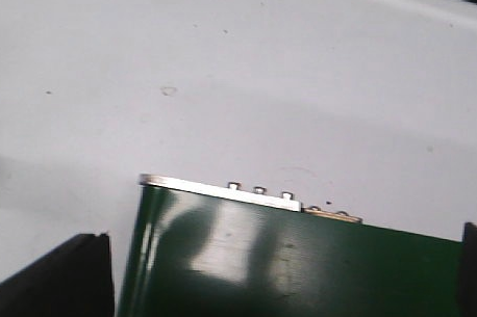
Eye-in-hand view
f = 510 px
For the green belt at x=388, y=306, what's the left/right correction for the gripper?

right: 5cm

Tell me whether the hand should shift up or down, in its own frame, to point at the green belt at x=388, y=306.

down

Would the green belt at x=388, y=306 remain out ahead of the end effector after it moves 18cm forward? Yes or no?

no

